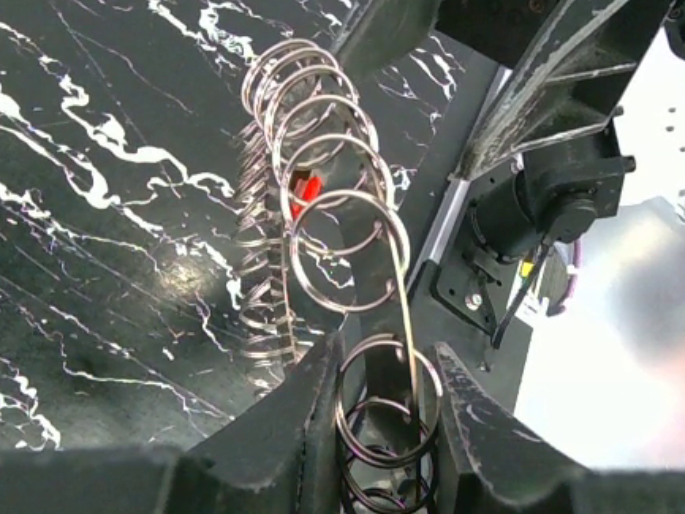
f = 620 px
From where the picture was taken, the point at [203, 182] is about 43.4 centimeters away.
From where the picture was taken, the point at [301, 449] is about 8.3 centimeters away.
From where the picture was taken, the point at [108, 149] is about 41.0 centimeters away.
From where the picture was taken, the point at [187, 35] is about 47.8 centimeters away.
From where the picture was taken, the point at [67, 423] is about 33.5 centimeters away.
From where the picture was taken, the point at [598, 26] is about 17.1 centimeters away.
